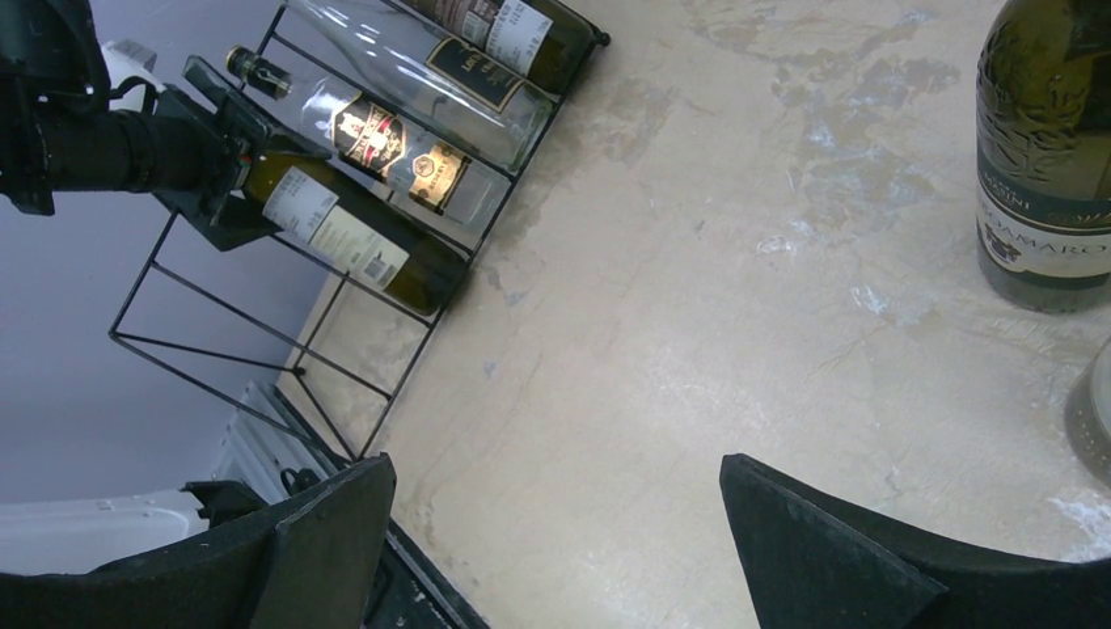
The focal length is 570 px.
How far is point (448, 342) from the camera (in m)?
0.587
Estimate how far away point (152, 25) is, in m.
0.573
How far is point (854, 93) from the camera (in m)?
0.412
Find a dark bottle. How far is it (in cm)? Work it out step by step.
Position in the image: (317, 203)
Endpoints: (254, 162), (449, 294)
Size in pixels = sqrt((449 - 254)**2 + (294 - 162)**2) = 235 px
Actual size ~ 20.0 cm
Depth = focal length * actual size / size in pixels = 570 * 20.0 / 235 = 48.5 cm
